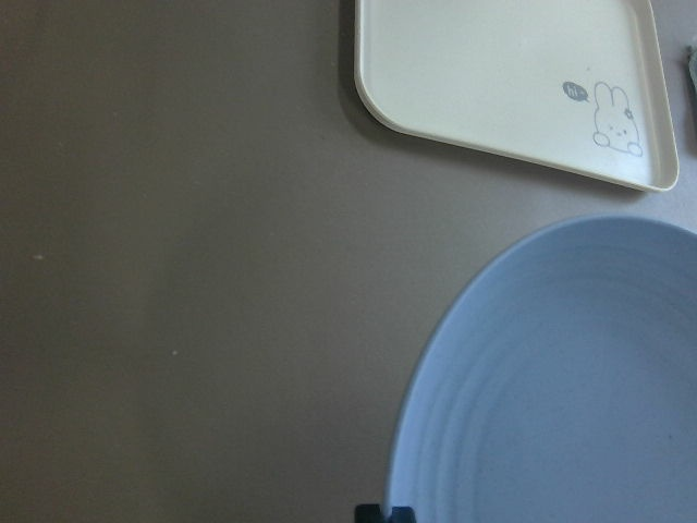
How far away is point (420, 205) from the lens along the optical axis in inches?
12.62

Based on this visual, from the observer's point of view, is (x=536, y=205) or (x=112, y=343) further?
(x=536, y=205)

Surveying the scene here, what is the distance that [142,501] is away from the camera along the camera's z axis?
22.2cm

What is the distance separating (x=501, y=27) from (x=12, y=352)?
0.381 meters

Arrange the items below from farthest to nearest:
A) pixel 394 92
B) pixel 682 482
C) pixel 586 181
pixel 586 181 → pixel 394 92 → pixel 682 482

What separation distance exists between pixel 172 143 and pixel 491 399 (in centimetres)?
19.7

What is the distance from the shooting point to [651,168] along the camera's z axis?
428 mm

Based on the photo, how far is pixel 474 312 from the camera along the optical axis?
17.7 centimetres

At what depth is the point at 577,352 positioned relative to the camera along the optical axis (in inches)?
7.83

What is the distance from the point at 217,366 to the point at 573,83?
35.4cm

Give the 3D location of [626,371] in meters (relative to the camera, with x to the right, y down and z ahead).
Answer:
(0.112, 0.043, 0.203)

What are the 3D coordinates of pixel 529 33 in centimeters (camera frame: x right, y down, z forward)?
(14.4, -18.3, 40.0)

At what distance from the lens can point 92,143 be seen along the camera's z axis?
245mm

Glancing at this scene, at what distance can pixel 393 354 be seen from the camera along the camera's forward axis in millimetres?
290

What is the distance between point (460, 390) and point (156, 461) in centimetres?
14.2

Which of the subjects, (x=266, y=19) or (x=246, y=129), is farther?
(x=266, y=19)

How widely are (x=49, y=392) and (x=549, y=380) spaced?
0.679ft

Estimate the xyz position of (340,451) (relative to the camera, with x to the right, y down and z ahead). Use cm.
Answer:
(-0.4, 9.8, 26.5)

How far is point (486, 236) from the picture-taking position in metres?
0.338

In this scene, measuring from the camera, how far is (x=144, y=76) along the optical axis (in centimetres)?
26.3

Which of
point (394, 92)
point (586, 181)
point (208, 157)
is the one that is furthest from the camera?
point (586, 181)

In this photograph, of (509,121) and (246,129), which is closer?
(246,129)

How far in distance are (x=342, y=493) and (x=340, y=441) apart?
25 millimetres
